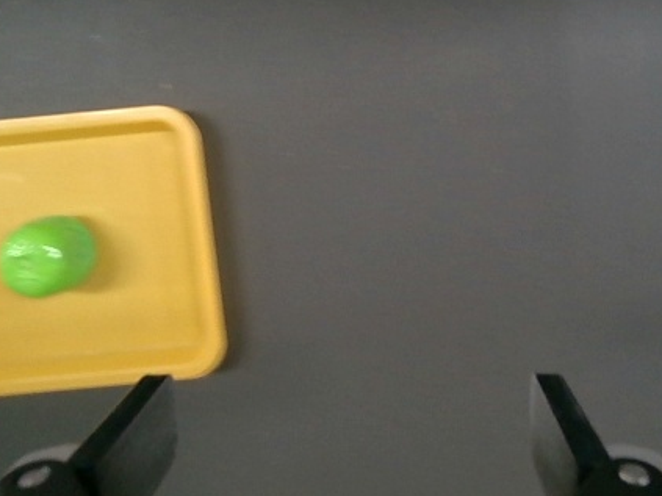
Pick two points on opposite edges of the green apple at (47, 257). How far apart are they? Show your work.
True size ≈ 6.7 cm
Opposite edges: (35, 221), (59, 291)
Size in the image = sqrt((59 - 35)^2 + (291 - 221)^2) = 74 px
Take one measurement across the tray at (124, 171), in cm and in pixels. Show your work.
True size ≈ 26.9 cm
Opposite edges: (30, 117), (55, 388)
Size in the image = sqrt((55 - 30)^2 + (388 - 117)^2) = 272 px
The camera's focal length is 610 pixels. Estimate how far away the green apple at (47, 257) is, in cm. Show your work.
Distance from the camera = focal length * true size / size in the image = 610 * 6.7 / 74 = 55.2 cm
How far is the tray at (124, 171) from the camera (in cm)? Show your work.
Distance from the camera = focal length * true size / size in the image = 610 * 26.9 / 272 = 60.3 cm
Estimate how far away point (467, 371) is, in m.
0.621
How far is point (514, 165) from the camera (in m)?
0.602
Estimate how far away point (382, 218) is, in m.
0.604
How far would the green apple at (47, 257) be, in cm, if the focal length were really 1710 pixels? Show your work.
Distance from the camera = focal length * true size / size in the image = 1710 * 6.7 / 74 = 154.8 cm
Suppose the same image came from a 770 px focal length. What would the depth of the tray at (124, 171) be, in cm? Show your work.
Distance from the camera = focal length * true size / size in the image = 770 * 26.9 / 272 = 76.2 cm
